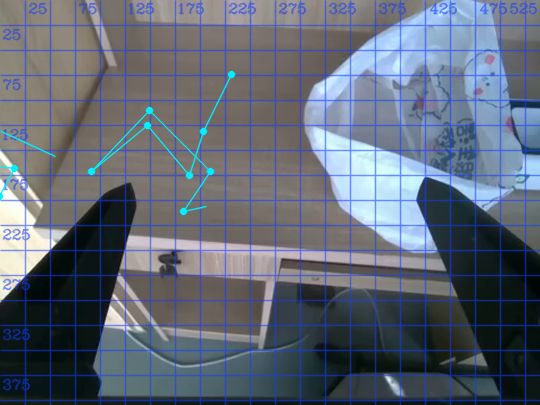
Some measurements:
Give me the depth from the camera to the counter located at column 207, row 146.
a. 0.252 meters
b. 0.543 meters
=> b
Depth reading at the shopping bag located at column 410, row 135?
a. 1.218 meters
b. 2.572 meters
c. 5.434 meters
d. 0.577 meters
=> d
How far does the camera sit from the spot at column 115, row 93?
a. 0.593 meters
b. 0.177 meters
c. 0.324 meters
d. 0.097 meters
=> a
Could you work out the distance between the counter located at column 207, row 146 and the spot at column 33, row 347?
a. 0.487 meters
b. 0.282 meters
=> a
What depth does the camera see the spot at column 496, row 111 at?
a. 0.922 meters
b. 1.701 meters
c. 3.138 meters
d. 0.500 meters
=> d
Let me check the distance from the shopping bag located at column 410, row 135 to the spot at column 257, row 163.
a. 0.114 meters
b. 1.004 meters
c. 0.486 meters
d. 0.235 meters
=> d
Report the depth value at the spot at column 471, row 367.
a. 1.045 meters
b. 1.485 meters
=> a
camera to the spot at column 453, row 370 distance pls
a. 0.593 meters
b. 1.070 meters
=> b
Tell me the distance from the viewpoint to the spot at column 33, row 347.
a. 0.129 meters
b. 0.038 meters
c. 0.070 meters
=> c
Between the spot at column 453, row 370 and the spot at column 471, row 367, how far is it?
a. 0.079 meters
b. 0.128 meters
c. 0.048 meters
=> c
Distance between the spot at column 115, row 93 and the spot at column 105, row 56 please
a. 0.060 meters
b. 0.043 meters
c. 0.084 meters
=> c
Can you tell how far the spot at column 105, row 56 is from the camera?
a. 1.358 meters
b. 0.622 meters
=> b
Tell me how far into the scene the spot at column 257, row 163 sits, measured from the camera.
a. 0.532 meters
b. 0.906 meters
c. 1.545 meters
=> a
